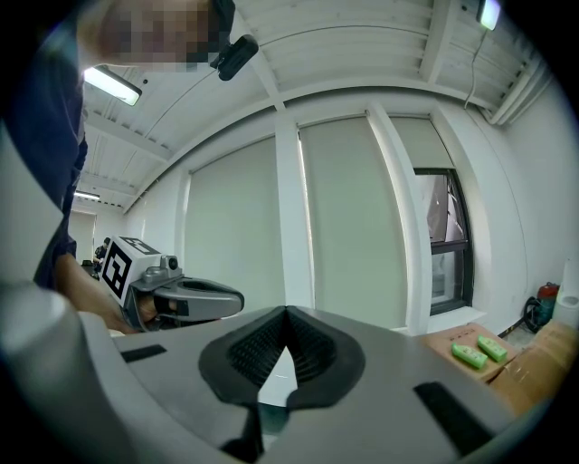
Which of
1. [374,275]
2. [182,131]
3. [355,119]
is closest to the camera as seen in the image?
[374,275]

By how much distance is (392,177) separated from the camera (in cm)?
94.2

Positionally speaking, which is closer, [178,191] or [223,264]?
[223,264]

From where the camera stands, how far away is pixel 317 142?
119.4 cm

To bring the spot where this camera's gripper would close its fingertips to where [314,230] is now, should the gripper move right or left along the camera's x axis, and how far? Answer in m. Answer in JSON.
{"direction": "right", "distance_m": 0.210}

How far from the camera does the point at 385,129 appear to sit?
2.796 ft

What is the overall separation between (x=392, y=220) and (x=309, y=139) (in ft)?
3.583

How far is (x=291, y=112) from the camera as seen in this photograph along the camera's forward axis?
1144 millimetres

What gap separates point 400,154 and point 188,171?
2607mm

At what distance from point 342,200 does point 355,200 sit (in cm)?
10.4

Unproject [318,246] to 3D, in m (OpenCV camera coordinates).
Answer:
(0.236, 0.086, 1.098)

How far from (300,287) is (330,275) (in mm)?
258

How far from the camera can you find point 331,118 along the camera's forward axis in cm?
114.6

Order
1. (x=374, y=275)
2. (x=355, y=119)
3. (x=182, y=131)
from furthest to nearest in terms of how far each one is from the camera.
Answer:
(x=182, y=131) > (x=355, y=119) > (x=374, y=275)

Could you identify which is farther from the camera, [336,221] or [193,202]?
[193,202]

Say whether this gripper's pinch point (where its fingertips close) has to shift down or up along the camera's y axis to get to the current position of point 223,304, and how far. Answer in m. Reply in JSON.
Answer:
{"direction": "down", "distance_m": 0.024}

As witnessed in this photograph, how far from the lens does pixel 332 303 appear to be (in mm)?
1019

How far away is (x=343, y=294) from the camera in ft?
3.288

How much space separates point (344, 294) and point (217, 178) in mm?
1852

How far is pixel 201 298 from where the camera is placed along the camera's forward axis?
129 mm

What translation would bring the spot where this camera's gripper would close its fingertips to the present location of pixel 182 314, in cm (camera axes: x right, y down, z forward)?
(-11.2, 3.3, 1.1)

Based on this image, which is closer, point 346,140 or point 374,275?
point 374,275

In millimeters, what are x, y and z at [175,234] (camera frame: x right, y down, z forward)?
(-1529, -28, 1524)

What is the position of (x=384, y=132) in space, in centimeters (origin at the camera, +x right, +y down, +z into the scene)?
(82.2, -90.4, 89.3)

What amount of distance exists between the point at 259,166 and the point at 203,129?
3.253 ft

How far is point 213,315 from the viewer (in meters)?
0.132

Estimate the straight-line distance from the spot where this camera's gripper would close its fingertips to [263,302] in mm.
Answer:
1215
